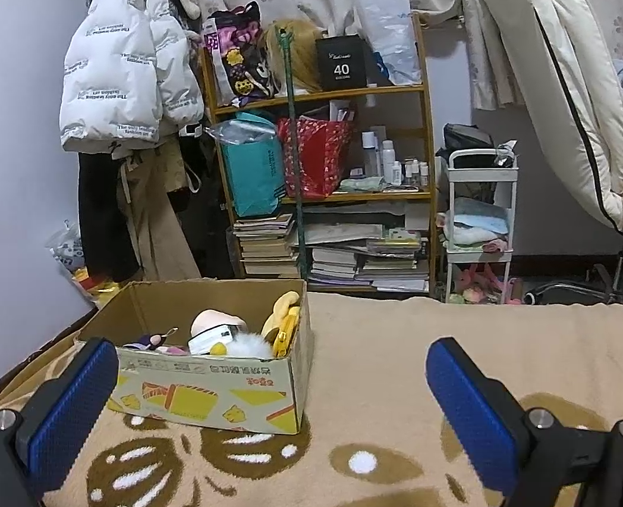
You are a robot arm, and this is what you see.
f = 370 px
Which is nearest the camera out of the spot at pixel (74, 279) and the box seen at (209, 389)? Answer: the box seen at (209, 389)
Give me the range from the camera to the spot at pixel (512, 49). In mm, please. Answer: 836 mm
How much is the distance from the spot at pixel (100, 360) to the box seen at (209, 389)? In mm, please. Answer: 257 mm
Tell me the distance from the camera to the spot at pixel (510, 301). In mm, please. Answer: 1155 mm
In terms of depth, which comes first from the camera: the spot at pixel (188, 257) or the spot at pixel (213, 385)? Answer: the spot at pixel (213, 385)
